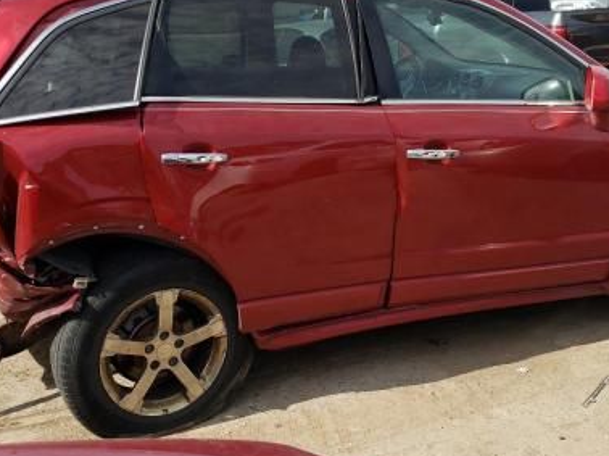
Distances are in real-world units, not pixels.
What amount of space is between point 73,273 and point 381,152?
131cm

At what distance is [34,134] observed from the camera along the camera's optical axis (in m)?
2.92

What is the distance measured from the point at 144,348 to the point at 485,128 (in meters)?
1.72

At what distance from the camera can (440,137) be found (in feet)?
11.1

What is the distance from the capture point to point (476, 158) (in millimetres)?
3441

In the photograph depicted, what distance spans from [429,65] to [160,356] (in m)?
1.73

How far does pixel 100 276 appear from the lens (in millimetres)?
3086

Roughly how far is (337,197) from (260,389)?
1008 mm

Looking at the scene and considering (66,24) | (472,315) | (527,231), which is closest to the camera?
(66,24)

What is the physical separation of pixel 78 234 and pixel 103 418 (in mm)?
734

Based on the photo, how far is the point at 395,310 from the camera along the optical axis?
361cm

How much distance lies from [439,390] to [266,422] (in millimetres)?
796

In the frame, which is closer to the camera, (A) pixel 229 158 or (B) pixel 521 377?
(A) pixel 229 158

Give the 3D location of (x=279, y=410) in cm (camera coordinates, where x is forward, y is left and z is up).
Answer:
(350, 11, -78)

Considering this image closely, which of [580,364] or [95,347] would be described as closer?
[95,347]

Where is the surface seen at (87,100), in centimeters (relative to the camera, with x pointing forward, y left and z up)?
(302, 82, 48)

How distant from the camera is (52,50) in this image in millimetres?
3015

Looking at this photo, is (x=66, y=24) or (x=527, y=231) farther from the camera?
(x=527, y=231)

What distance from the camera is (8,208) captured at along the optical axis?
2958mm

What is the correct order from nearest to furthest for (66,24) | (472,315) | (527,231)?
(66,24)
(527,231)
(472,315)

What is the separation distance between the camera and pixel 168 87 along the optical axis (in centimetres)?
313

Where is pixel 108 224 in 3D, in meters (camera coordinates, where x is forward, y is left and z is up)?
(3.02, 0.73, 0.01)

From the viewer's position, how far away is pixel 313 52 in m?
3.37
